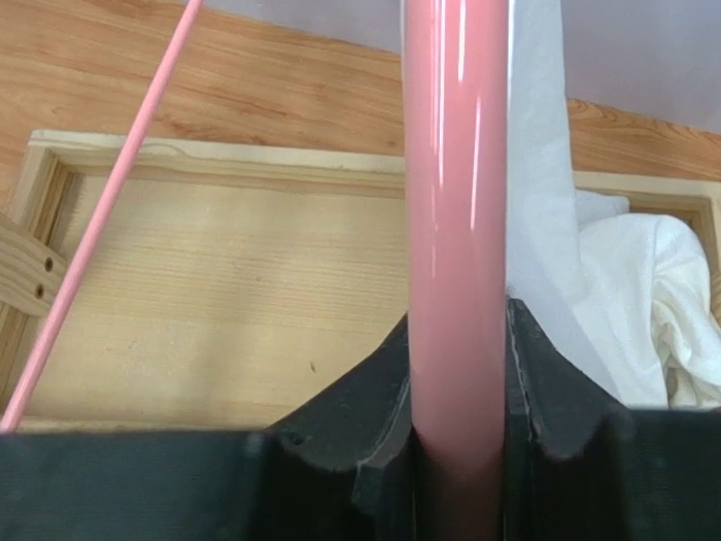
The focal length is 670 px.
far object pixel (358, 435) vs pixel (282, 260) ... Pixel (282, 260).
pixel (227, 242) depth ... 22.6 inches.
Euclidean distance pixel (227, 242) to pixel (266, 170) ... 2.7 inches.
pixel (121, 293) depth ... 22.3 inches.
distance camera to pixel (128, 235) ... 22.9 inches.
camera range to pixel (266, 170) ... 22.4 inches.
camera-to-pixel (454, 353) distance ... 3.6 inches.
